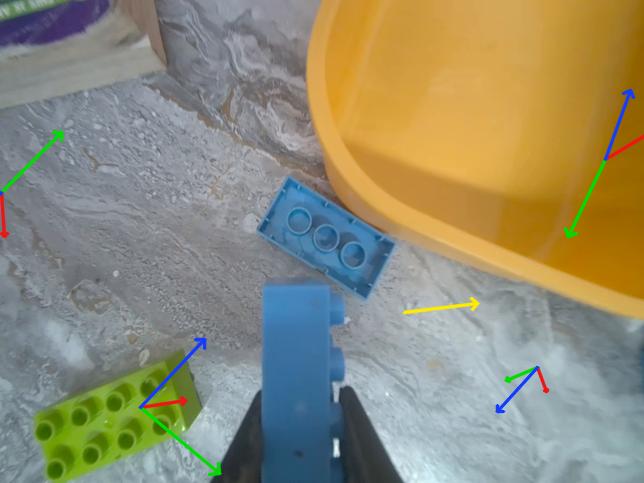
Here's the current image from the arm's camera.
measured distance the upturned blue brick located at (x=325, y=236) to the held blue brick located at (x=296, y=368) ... 7.6cm.
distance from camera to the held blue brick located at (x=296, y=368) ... 7.3cm.
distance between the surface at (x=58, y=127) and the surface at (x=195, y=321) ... 12.6cm.
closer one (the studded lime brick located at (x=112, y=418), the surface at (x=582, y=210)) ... The studded lime brick located at (x=112, y=418).
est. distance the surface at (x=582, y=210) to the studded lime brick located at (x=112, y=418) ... 24.8cm.
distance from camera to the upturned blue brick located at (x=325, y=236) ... 14.0cm.
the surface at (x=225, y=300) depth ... 14.1cm.
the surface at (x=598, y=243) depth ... 13.5cm.
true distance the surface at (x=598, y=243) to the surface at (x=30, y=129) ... 29.5cm.
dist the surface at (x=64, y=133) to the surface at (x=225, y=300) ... 12.5cm.
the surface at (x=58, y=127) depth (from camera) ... 14.1cm.
